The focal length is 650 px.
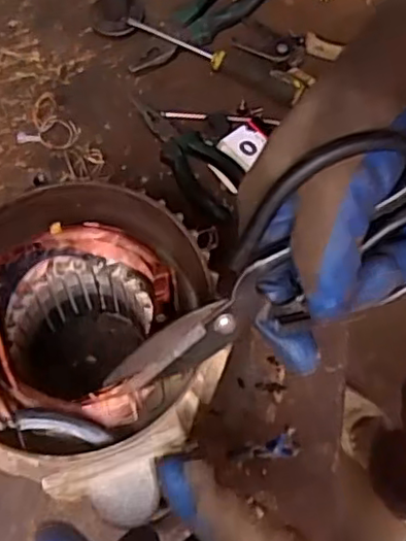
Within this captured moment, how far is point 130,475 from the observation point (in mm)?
348

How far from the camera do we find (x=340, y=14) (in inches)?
25.37

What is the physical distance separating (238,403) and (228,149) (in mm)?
213

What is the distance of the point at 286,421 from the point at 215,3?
1.311 feet

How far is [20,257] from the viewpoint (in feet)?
1.250

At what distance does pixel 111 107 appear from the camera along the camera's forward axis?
0.599 meters

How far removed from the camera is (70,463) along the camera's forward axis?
33.3cm

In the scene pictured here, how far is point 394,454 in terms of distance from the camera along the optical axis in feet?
3.803

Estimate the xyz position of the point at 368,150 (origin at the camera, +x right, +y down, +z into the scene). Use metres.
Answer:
(0.067, -0.049, 0.262)

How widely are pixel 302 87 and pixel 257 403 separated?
28.1 cm

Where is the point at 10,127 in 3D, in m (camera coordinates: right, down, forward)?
(-0.177, -0.132, 0.587)

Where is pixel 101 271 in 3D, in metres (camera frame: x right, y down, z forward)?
(-0.065, -0.001, 0.422)

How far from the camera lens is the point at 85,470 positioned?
0.336m

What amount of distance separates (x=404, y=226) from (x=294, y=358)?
3.25 inches

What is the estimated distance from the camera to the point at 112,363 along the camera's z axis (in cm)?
51.8

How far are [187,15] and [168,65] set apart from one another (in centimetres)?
5.9

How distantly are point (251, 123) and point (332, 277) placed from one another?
12.98 inches

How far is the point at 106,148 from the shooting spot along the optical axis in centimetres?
57.9
